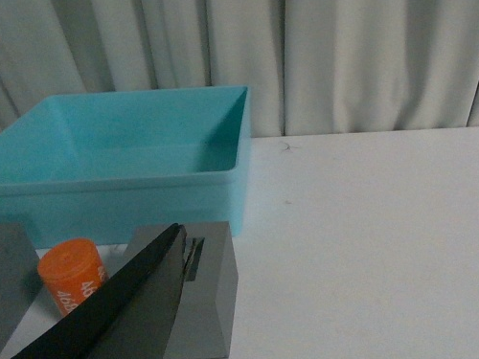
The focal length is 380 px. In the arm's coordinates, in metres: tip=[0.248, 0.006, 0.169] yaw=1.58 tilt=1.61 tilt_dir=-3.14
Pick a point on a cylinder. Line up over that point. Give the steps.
Cylinder: at (71, 285)
Going straight down, the gripper lands: below the image
Offset right in the image: about -0.205 m
Offset up in the image: about 0.151 m
Image right, in the arm's axes = (cos(yaw), sin(yaw)) = (cos(1.58), sin(1.58)) = (-0.009, 1.000)
Image up, in the arm's axes = (-sin(yaw), cos(yaw)) = (-1.000, -0.009)
Move = offset right * image right + offset up * image up = -0.205 * (-0.009, 1.000) + 0.151 * (-1.000, -0.009) = (-0.149, -0.206) m
Goal = tip + move = (0.248, 0.006) + (-0.149, -0.206) = (0.099, -0.200) m
Distance to move = sqrt((-0.149)^2 + (-0.206)^2) = 0.254 m
Lined up before moving (within 0.02 m)? 0.254 >= 0.02, so no
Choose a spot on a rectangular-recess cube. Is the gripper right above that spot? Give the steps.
Rectangular-recess cube: at (205, 295)
Going straight down, the gripper lands: below the image
Offset right in the image: about -0.083 m
Offset up in the image: about 0.129 m
Image right, in the arm's axes = (cos(yaw), sin(yaw)) = (cos(1.58), sin(1.58)) = (-0.009, 1.000)
Image up, in the arm's axes = (-sin(yaw), cos(yaw)) = (-1.000, -0.009)
Move = offset right * image right + offset up * image up = -0.083 * (-0.009, 1.000) + 0.129 * (-1.000, -0.009) = (-0.128, -0.084) m
Goal = tip + move = (0.248, 0.006) + (-0.128, -0.084) = (0.120, -0.078) m
Distance to move = sqrt((-0.128)^2 + (-0.084)^2) = 0.153 m
Lined up (within 0.02 m)? 0.153 >= 0.02, so no
